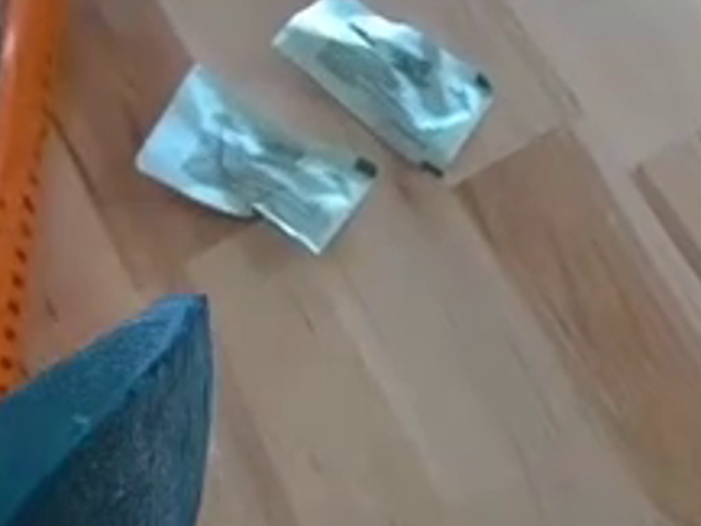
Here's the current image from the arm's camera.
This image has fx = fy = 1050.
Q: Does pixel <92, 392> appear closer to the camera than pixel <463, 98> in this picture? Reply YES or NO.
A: YES.
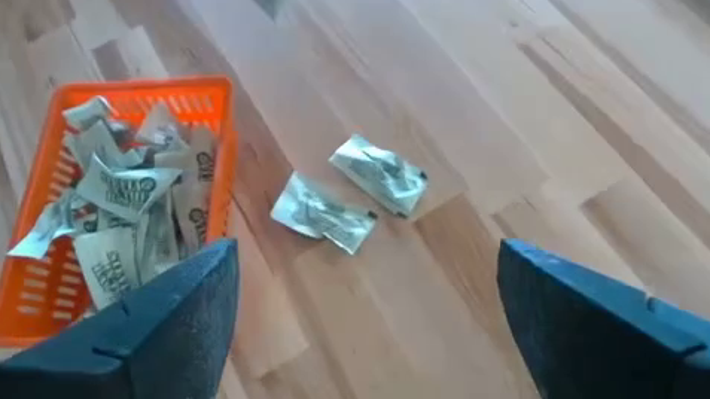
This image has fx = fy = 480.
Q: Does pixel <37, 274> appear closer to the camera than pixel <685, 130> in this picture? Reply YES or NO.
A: YES.
